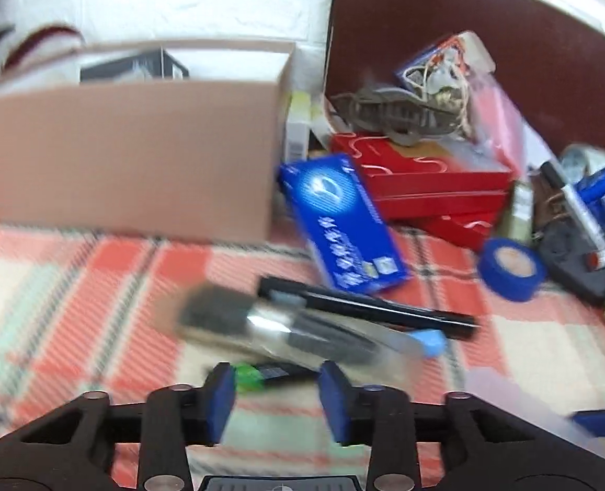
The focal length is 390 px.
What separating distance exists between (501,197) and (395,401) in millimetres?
278

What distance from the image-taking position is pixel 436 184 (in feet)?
0.960

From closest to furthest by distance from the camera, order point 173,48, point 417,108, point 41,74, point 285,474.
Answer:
point 285,474 < point 417,108 < point 41,74 < point 173,48

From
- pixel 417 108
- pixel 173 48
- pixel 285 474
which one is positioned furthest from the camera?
pixel 173 48

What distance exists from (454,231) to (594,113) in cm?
34.9

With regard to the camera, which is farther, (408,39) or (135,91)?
(408,39)

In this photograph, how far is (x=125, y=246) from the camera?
26.5 centimetres

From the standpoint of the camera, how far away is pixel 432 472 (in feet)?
0.517

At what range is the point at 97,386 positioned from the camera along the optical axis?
0.175 m

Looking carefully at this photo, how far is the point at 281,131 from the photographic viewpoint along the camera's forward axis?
10.69 inches

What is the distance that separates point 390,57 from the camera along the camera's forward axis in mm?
413

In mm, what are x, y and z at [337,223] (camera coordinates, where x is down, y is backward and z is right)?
(-15, -263, 23)

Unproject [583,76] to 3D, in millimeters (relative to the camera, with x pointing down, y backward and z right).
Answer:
(-233, -383, 374)

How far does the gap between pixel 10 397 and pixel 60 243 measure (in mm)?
137

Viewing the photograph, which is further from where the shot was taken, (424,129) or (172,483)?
(424,129)

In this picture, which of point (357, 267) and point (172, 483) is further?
point (357, 267)

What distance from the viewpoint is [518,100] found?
419mm

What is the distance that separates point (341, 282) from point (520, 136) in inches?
10.48

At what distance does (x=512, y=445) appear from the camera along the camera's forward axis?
6.3 centimetres

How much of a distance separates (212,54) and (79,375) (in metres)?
0.397

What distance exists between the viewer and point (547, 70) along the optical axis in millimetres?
389

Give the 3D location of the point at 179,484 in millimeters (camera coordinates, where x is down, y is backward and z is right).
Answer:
(41, -56, -21)

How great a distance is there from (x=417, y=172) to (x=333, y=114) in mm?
141
